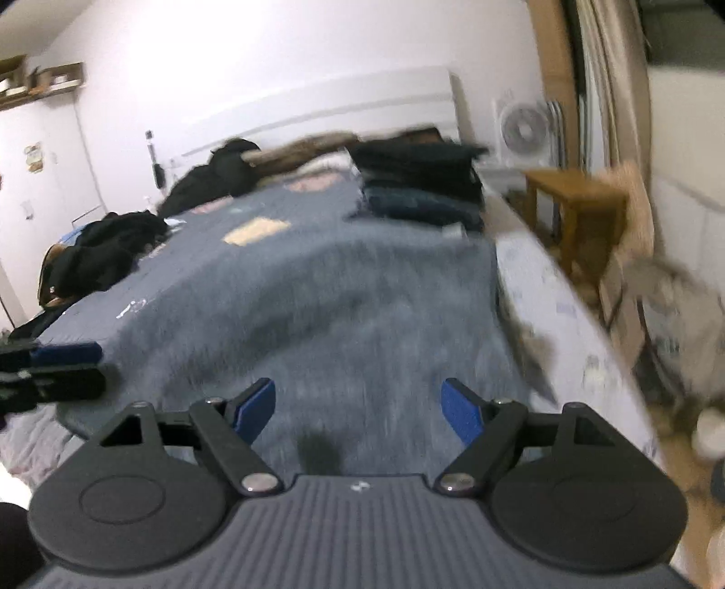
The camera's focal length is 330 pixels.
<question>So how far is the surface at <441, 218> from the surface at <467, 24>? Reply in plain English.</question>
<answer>~147.1 cm</answer>
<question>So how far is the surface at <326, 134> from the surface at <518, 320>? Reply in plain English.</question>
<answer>~140.7 cm</answer>
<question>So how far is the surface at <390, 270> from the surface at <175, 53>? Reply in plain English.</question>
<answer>~232.4 cm</answer>
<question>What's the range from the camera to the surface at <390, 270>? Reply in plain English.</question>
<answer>The surface at <390, 270> sits about 30.1 cm away.</answer>
